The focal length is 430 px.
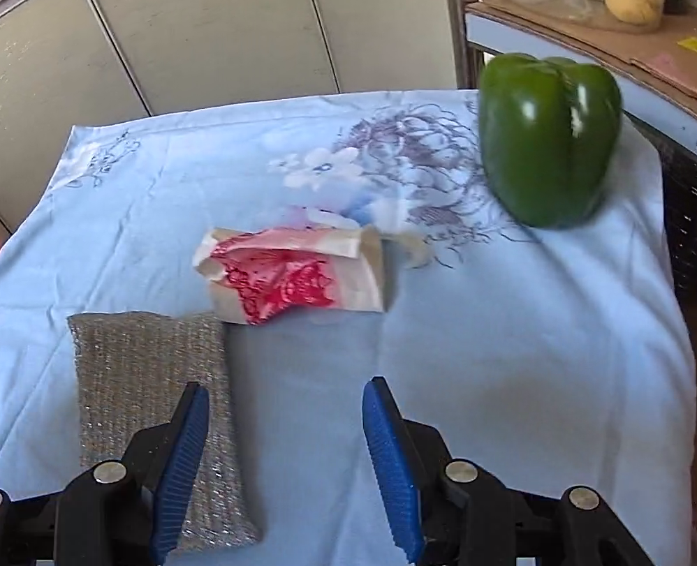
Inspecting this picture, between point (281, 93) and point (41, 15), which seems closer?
point (41, 15)

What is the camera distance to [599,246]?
195 millimetres

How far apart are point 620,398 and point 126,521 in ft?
0.573

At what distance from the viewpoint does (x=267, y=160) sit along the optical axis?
0.976ft

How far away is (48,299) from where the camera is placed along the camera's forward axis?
0.824 ft

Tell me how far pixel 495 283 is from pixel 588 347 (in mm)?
55

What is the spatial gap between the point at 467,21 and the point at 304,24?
479 mm

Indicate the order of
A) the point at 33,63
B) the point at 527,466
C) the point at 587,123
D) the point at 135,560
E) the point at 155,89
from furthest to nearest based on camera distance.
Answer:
the point at 155,89 → the point at 33,63 → the point at 587,123 → the point at 527,466 → the point at 135,560

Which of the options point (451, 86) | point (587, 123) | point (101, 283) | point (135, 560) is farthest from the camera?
point (451, 86)

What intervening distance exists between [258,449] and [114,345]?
8.9cm

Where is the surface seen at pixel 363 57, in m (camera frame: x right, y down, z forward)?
(0.047, -0.498, 0.863)

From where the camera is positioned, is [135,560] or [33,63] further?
[33,63]

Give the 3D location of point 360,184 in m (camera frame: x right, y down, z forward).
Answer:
(0.008, -0.061, 0.262)

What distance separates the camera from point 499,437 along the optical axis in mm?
151

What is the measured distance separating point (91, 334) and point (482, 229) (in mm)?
209

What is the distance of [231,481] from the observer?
151 millimetres

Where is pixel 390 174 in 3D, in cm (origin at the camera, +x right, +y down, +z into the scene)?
(2.7, -6.8, 26.3)

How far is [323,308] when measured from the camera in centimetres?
20.7

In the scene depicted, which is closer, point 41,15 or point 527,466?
point 527,466

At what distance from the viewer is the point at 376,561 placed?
0.424 feet

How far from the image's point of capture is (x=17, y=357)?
0.221 metres

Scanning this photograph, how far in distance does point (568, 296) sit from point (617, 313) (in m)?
0.026

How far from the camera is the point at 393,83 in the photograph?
3.105ft
